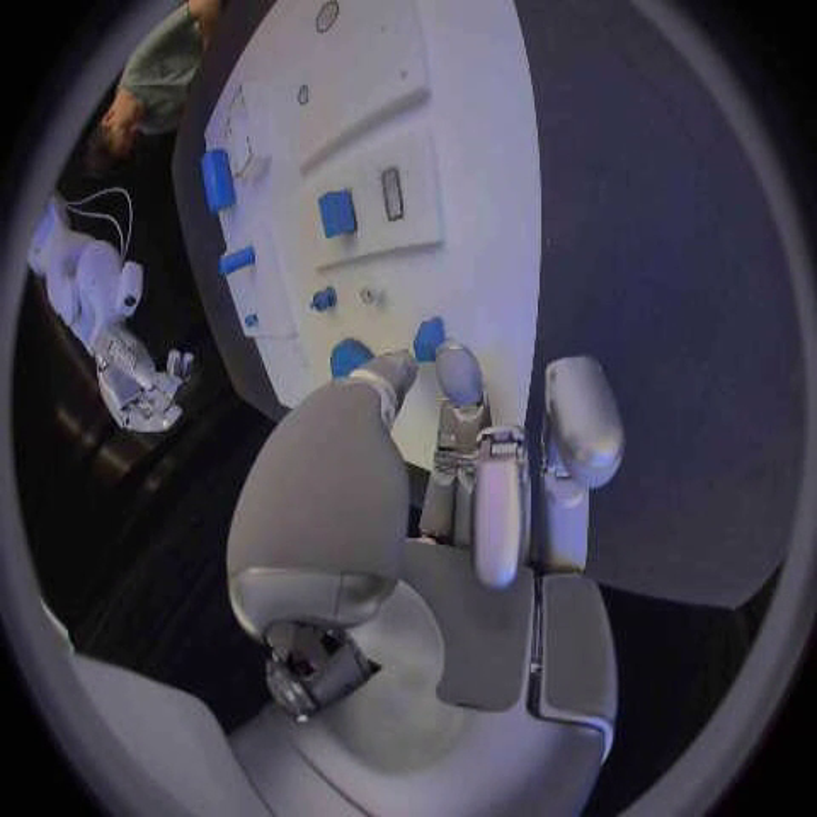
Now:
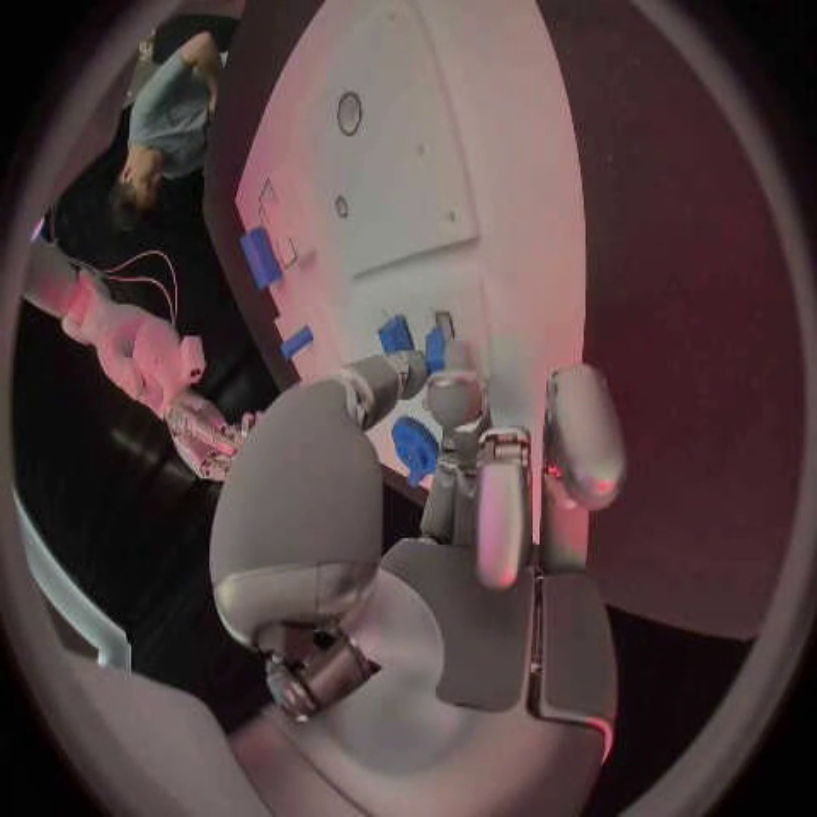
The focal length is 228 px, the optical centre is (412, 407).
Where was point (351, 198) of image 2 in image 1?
[313, 84]
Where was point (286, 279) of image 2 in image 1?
[239, 200]
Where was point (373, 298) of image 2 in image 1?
[319, 184]
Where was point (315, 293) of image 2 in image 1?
[264, 204]
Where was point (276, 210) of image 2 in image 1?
[242, 113]
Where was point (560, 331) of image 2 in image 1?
[512, 170]
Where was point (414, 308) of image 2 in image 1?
[359, 177]
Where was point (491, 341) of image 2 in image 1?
[437, 195]
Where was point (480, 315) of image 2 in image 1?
[427, 164]
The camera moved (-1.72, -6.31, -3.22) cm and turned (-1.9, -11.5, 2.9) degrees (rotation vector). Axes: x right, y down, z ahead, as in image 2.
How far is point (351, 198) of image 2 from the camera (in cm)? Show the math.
Same point in image 1: (313, 84)
Lens distortion: too large to triangulate
Depth ≈ 12.1 cm
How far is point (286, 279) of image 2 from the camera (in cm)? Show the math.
Same point in image 1: (239, 200)
Lens distortion: too large to triangulate
Depth ≈ 24.1 cm
